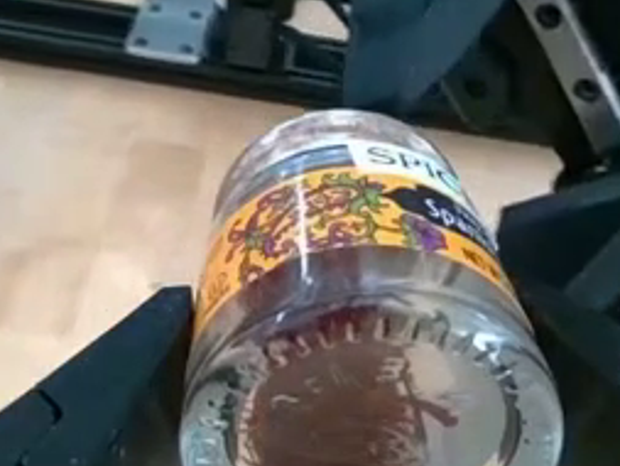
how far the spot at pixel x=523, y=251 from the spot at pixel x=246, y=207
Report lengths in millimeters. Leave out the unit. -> 81
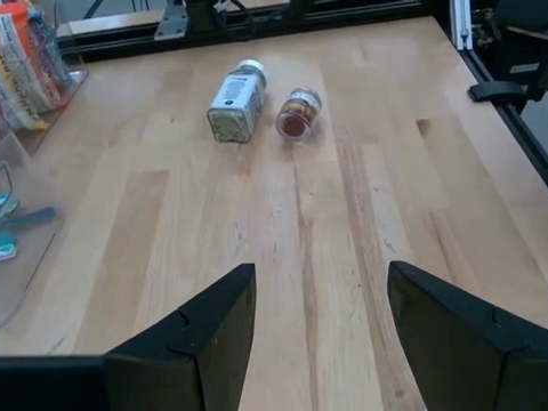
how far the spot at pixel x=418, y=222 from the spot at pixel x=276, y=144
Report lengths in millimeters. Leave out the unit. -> 178
